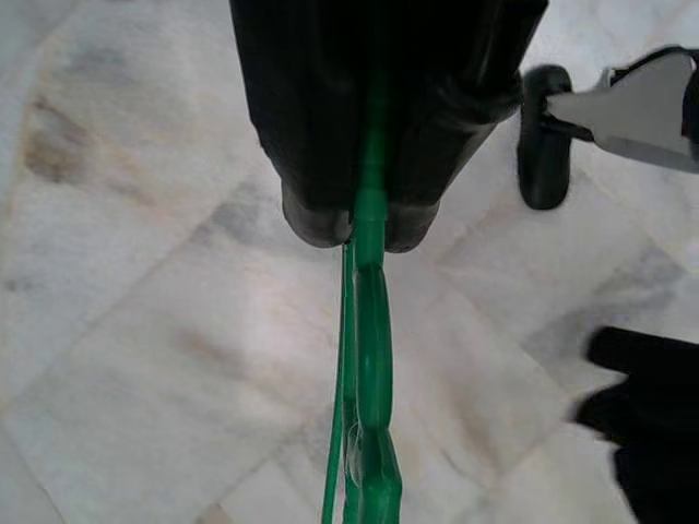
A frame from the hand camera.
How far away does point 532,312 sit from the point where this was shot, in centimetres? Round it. Around 64 cm.
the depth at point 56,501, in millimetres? I'd say 668 mm.
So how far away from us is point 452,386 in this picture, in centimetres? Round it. It's about 65 cm away.
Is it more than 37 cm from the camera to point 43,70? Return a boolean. True
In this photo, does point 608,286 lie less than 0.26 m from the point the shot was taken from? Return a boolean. False
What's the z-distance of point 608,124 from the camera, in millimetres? Estimated at 422 mm.
